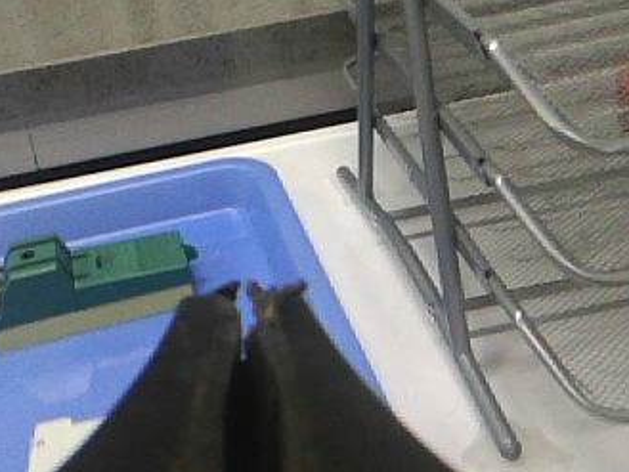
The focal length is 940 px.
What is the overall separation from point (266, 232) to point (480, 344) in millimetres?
158

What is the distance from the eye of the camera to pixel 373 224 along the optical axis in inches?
24.73

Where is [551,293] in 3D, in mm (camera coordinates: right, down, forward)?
(127, 30, 526)

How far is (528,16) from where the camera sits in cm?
50.1

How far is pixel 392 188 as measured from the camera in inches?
25.62

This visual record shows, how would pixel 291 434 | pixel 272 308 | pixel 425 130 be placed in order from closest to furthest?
pixel 291 434 < pixel 272 308 < pixel 425 130

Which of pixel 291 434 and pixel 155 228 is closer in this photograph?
pixel 291 434

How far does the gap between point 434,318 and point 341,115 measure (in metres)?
0.293

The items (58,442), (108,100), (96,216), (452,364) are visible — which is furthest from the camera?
(108,100)

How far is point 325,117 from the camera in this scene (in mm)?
764

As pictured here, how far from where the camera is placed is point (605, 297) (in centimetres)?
52.1

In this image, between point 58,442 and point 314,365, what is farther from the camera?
point 58,442

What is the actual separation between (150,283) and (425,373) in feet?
0.527

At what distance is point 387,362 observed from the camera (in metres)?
0.517

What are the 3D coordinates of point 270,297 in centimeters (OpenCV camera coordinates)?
(-0.5, 0.7, 11.4)

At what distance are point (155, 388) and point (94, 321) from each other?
0.462 metres

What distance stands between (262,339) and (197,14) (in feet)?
2.177

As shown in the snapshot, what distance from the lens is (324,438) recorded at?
0.083m

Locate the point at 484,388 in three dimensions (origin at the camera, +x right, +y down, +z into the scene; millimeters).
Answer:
(81, 73, 473)

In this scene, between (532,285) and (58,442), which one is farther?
(532,285)

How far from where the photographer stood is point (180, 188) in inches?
25.35

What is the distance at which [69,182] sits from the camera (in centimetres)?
72.5

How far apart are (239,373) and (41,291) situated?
0.443 meters
